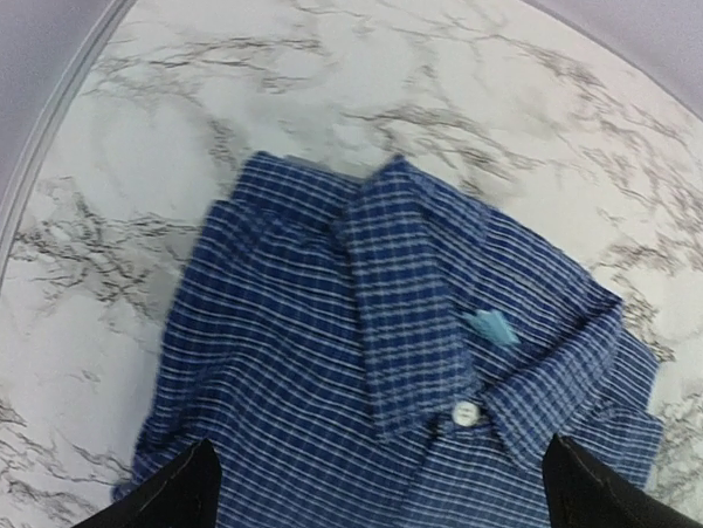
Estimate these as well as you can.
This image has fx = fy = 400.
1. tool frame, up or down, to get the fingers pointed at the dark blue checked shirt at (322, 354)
Down.
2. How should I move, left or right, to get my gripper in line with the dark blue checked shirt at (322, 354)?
Left.
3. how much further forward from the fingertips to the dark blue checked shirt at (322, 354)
Around 8.0 centimetres.
